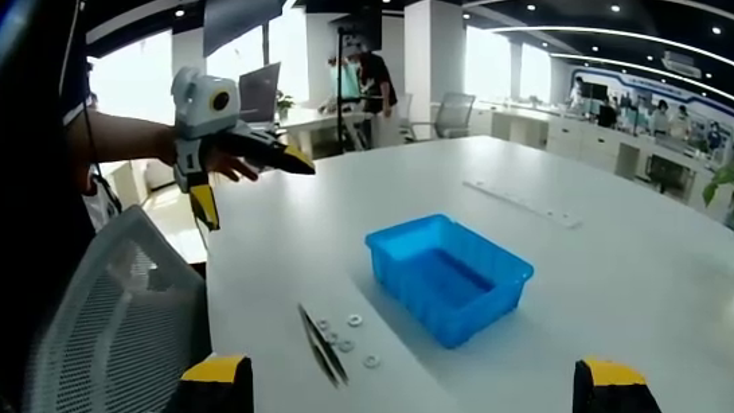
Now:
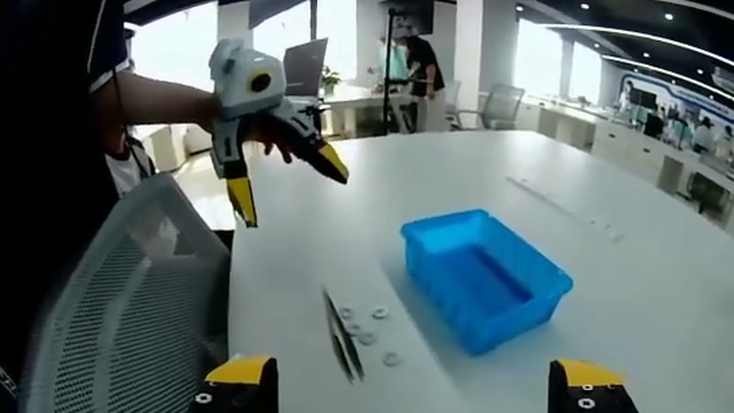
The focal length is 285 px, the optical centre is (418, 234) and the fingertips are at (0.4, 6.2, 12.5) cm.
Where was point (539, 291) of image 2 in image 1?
[502, 281]
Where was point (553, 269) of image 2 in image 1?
[515, 261]
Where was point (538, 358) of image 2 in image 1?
[511, 345]
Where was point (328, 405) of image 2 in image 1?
[316, 411]
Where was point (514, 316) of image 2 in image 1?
[478, 306]
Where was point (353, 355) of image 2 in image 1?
[335, 362]
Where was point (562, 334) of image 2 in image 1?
[530, 319]
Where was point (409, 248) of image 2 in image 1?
[375, 257]
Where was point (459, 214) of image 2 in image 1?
[419, 220]
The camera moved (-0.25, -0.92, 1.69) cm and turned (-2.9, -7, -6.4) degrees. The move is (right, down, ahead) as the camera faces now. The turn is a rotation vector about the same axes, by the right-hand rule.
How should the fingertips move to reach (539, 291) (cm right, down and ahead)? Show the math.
Match in image 1: (502, 281)
Lens distortion: too large to triangulate
Depth ≈ 29.0 cm
Right of the camera ≈ 13.4 cm
Down from the camera ≈ 6.3 cm
From the fingertips = (right, down, depth) - fingertips = (13.4, 6.3, 29.0) - (0.4, 6.2, 12.5) = (13.0, 0.1, 16.5) cm
Is that point where the fingertips would close? no
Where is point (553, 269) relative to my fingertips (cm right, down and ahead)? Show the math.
Match in image 1: (515, 261)
Lens distortion: too large to triangulate
Depth ≈ 27.1 cm
Right of the camera ≈ 14.0 cm
Down from the camera ≈ 3.7 cm
From the fingertips = (right, down, depth) - fingertips = (14.0, 3.7, 27.1) - (0.4, 6.2, 12.5) = (13.6, -2.5, 14.6) cm
Is that point where the fingertips would close? no
